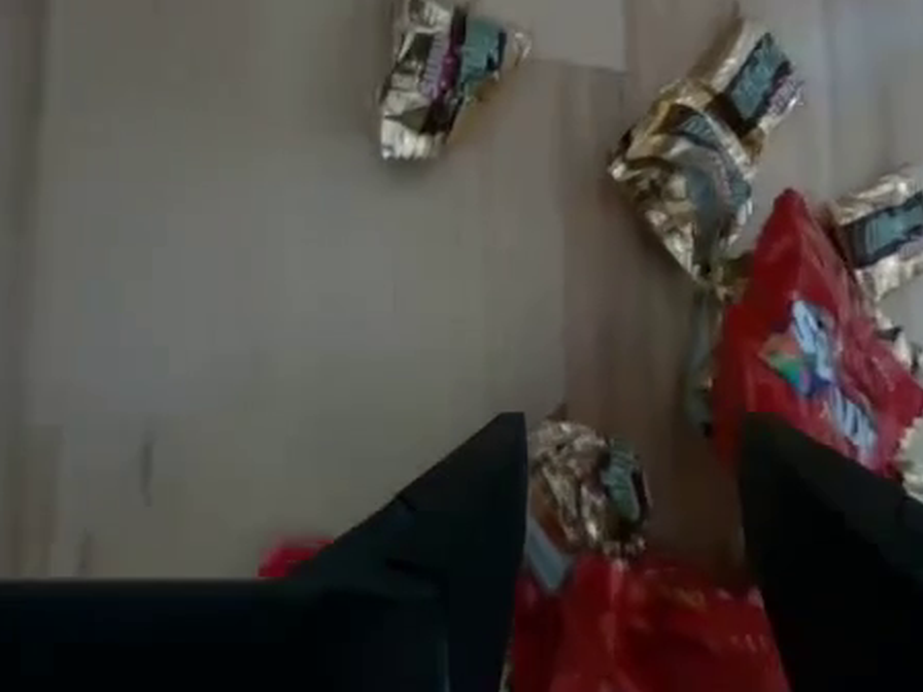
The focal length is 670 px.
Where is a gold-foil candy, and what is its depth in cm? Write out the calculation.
Position in the image: (458, 50)
Endpoints: (392, 61), (511, 69)
Size in the image = √((511 - 392)² + (69 - 61)²) = 119 px
Actual size ≈ 2.8 cm
Distance = focal length × actual size / size in the image = 670 × 2.8 / 119 = 15.8 cm
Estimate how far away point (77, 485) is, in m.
0.132
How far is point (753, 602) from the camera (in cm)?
12.5
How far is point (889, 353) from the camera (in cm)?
18.0
